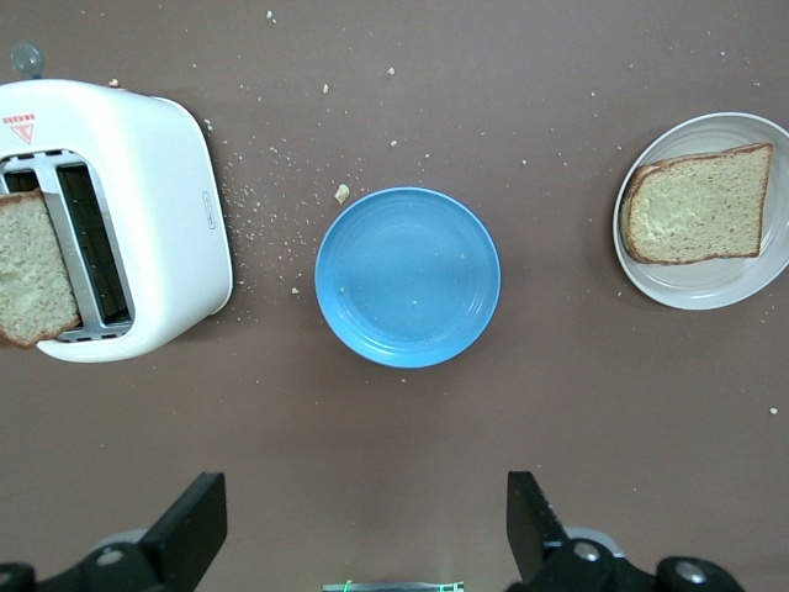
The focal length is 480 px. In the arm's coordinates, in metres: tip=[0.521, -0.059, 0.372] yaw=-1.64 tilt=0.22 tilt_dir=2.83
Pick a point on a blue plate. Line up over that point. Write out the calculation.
Blue plate: at (407, 268)
Going straight down, the gripper lands at: (406, 256)
Gap right in the image ≈ 0.001 m
Gap up in the image ≈ -0.014 m
Image right, in the arm's axes = (cos(yaw), sin(yaw)) = (cos(-1.64), sin(-1.64)) = (-0.069, -0.998)
Image up, in the arm's axes = (-sin(yaw), cos(yaw)) = (0.998, -0.069)
Move = gap right × image right + gap up × image up = 0.001 × (-0.069, -0.998) + (-0.014) × (0.998, -0.069) = (-0.014, 0.000) m
New position = tip + move = (0.521, -0.059) + (-0.014, 0.000) = (0.507, -0.059) m
Distance to move = √((-0.014)² + 0.000²) = 0.014 m
Already lined up (within 0.02 m)? 0.014 < 0.02, so yes
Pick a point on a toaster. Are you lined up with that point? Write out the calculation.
Toaster: at (116, 159)
Going straight down, the gripper lands at: (406, 256)
Gap right in the image ≈ -0.211 m
Gap up in the image ≈ 0.109 m
Image right, in the arm's axes = (cos(yaw), sin(yaw)) = (cos(-1.64), sin(-1.64)) = (-0.069, -0.998)
Image up, in the arm's axes = (-sin(yaw), cos(yaw)) = (0.998, -0.069)
Move = gap right × image right + gap up × image up = -0.211 × (-0.069, -0.998) + 0.109 × (0.998, -0.069) = (0.123, 0.203) m
New position = tip + move = (0.521, -0.059) + (0.123, 0.203) = (0.644, 0.144) m
Distance to move = √(0.123² + 0.203²) = 0.237 m
Lined up (within 0.02 m)? 0.237 ≥ 0.02, so no
